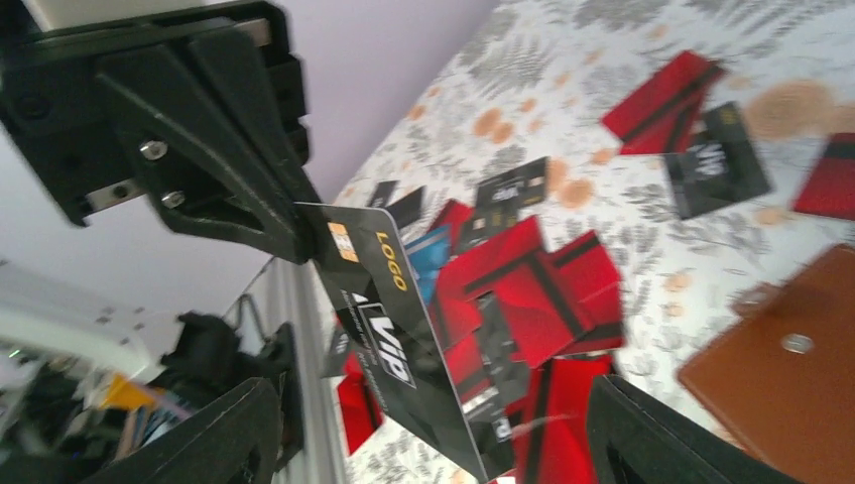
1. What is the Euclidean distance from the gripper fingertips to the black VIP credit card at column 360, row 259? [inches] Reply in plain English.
Measured at the fingertips, my distance to the black VIP credit card at column 360, row 259 is 1.6 inches.
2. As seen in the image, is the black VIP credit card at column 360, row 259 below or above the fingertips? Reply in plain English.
The black VIP credit card at column 360, row 259 appears above the fingertips in the image.
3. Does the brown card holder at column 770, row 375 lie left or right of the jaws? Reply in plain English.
Relative to the end effector, the brown card holder at column 770, row 375 falls on the right.
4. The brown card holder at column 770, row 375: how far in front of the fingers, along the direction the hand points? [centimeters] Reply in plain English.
For the fingertips to be even with the brown card holder at column 770, row 375, the arm must advance 9.1 centimeters.
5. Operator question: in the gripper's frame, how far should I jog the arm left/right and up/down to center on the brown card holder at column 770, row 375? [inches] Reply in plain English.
To line the gripper up with the brown card holder at column 770, row 375 in its own frame, it should move 6.3 inches right and 2.9 inches down.
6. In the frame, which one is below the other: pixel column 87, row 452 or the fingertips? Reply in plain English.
Pixel column 87, row 452 appears below the fingertips in the frame.
